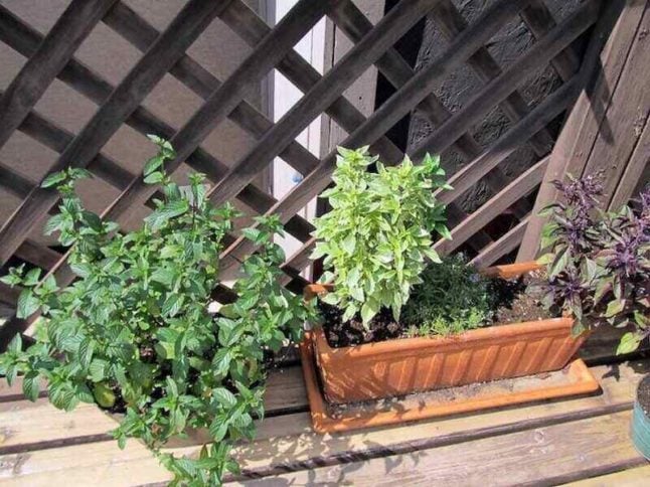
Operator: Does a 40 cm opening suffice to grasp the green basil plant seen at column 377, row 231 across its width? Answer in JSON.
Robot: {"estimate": true}
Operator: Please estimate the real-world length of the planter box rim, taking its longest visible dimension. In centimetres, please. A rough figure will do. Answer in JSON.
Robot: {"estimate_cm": 42}
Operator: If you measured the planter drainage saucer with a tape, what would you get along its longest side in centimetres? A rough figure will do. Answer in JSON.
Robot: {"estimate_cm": 49}
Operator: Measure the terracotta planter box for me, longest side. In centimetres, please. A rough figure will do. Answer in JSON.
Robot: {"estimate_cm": 44}
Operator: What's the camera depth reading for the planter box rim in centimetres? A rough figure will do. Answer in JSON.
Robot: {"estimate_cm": 137}
